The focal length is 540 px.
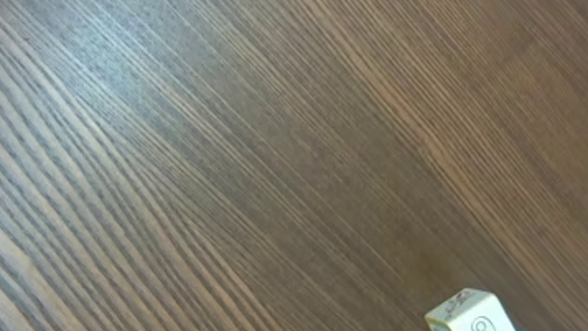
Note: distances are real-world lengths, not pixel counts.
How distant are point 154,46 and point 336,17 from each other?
101 millimetres

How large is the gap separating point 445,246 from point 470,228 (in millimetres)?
18

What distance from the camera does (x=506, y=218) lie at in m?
0.315

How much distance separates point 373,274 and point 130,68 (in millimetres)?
170

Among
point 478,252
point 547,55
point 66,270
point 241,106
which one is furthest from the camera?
point 547,55

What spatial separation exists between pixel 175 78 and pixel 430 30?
0.147 meters

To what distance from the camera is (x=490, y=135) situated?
31.8 cm

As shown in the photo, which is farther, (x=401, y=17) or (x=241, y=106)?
(x=401, y=17)

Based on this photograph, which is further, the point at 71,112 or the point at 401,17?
the point at 401,17

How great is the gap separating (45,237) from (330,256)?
0.149m

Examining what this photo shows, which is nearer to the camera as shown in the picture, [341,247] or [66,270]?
[66,270]

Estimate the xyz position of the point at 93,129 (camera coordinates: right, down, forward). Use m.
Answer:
(-0.103, -0.018, 0.270)

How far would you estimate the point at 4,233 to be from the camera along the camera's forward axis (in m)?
0.255

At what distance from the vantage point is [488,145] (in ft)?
1.040

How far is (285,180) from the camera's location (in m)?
0.289

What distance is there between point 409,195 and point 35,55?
21.1cm

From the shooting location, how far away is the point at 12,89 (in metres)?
0.264

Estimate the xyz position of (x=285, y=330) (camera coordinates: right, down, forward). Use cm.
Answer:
(-0.5, 8.8, 28.0)

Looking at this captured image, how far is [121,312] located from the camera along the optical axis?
263 millimetres

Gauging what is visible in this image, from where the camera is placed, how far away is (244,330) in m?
0.276

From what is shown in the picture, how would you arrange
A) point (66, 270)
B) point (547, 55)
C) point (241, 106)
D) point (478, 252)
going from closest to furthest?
point (66, 270) < point (241, 106) < point (478, 252) < point (547, 55)

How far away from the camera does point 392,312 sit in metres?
0.294

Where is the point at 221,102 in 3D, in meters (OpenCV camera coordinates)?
(-0.039, -0.033, 0.286)
